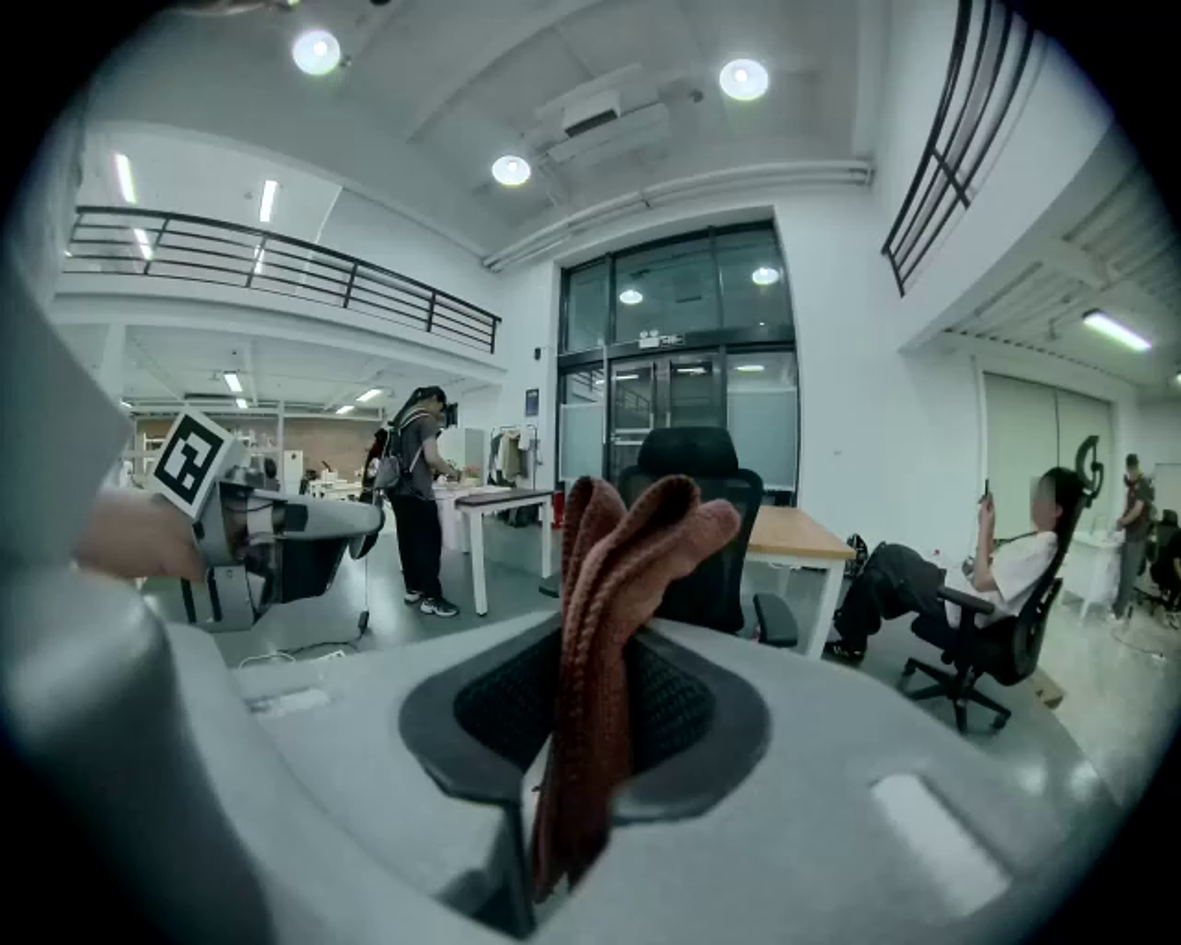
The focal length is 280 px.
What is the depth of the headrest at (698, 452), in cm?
95.9
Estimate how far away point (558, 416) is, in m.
4.336
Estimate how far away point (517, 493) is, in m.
1.908
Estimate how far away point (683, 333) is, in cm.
332.4
